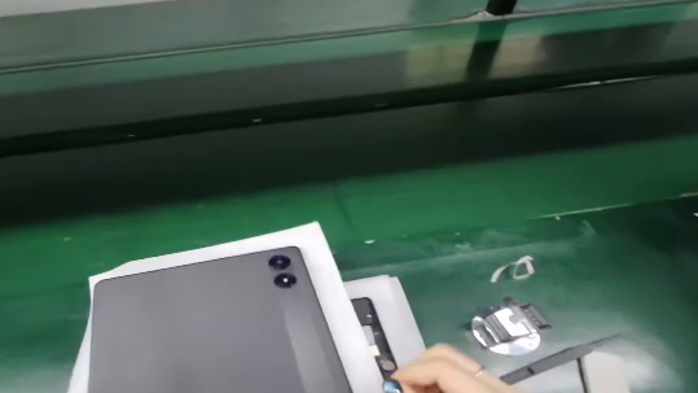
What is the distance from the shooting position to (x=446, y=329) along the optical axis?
37.3 cm

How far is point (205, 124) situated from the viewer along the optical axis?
59.8cm

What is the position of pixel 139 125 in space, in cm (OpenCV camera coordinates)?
(-32.1, -14.2, 58.4)

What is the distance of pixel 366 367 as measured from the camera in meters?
0.265

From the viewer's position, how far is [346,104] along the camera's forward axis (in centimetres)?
63.1

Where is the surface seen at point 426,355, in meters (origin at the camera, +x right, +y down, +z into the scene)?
(0.046, 0.130, 0.254)

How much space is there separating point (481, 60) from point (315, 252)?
923mm

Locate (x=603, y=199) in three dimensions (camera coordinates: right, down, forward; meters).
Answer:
(0.293, 0.004, 0.499)

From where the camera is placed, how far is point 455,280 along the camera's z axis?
1.330 ft

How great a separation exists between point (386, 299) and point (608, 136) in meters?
0.703

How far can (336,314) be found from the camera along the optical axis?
28.4 centimetres

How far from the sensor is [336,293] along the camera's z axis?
11.70 inches

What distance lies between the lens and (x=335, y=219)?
18.27 inches

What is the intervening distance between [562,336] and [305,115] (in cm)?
49.0

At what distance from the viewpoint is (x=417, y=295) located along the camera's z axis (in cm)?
39.3
